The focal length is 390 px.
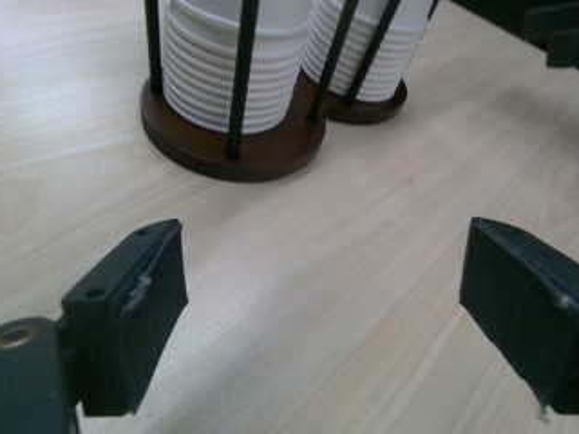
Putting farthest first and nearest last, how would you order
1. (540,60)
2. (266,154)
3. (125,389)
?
1. (540,60)
2. (266,154)
3. (125,389)

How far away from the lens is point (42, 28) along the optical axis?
9.71 inches

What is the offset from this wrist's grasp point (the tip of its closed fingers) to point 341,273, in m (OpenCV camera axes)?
(0.014, 0.020, 0.068)

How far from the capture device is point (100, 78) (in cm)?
22.9

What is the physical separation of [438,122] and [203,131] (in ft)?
0.62

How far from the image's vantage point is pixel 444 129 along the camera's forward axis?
295mm

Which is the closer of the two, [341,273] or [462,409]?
[462,409]

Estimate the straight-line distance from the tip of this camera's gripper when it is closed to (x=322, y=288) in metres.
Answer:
0.07

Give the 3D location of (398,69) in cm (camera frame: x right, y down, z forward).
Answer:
(7.2, -9.7, 25.8)

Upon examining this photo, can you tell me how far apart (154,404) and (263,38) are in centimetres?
15.1

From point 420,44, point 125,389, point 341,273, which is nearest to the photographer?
point 125,389

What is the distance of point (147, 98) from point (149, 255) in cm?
15.8

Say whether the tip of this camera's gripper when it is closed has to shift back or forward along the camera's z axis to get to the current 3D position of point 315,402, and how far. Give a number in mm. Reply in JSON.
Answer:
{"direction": "forward", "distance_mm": 27}

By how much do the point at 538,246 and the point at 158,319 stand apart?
8.0 centimetres

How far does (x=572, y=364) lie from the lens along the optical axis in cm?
6.5

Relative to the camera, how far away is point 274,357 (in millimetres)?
147

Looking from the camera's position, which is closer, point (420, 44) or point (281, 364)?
point (281, 364)

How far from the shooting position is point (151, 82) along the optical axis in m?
0.21

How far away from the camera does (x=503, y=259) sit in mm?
82

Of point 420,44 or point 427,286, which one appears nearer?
point 427,286

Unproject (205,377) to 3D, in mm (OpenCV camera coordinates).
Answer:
(-29, 56, 136)

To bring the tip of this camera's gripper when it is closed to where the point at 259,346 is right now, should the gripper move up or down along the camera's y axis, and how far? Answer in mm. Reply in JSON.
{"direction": "down", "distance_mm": 42}

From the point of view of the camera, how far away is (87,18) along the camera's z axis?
0.27 metres

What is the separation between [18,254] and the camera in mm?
147

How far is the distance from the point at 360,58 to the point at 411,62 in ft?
0.48

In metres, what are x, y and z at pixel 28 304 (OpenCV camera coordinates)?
(-0.092, 0.031, 0.136)

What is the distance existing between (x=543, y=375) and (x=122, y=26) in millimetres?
307
